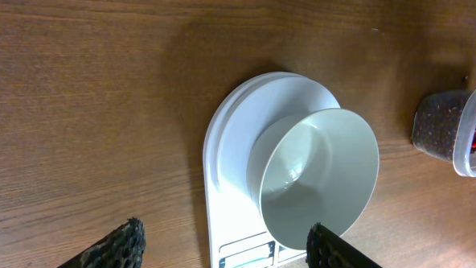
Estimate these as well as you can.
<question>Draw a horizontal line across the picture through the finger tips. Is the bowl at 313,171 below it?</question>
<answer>no</answer>
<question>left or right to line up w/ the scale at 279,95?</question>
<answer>right</answer>
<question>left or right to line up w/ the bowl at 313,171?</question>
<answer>right</answer>
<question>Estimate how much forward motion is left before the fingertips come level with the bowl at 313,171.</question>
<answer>14.9cm</answer>
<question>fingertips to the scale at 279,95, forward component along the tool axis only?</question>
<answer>15.1cm</answer>
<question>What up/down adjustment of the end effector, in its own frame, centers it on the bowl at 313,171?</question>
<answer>6.5cm down</answer>
